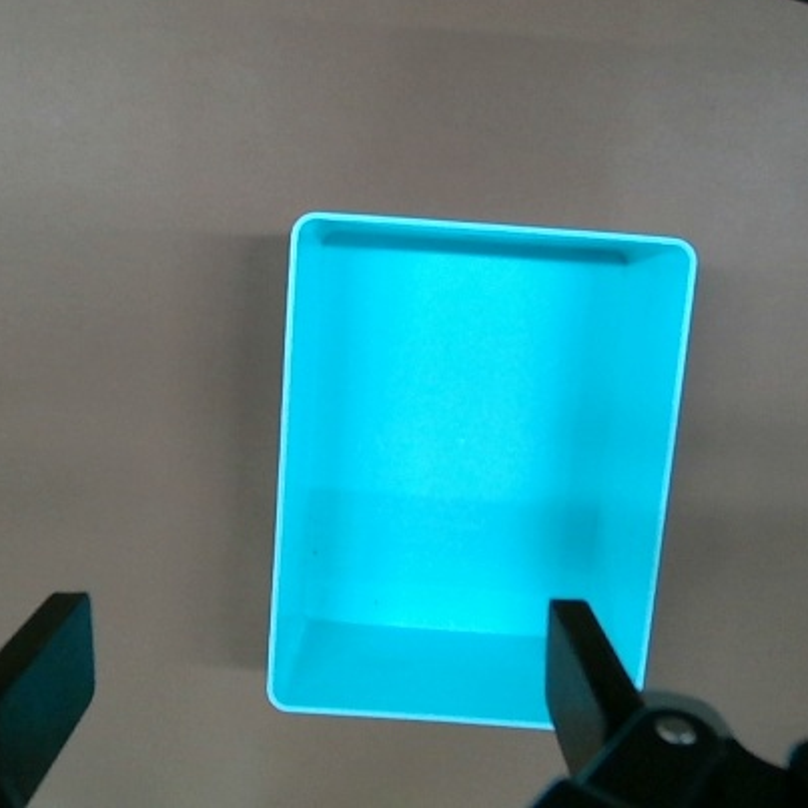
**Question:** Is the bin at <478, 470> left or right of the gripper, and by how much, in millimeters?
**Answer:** right by 89

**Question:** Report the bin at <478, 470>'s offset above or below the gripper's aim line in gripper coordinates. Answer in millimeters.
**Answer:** down by 92

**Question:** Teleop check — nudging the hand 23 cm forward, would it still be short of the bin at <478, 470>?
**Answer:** yes

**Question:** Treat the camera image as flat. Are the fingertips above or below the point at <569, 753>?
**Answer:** above

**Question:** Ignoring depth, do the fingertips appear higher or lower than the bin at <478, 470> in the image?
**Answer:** lower

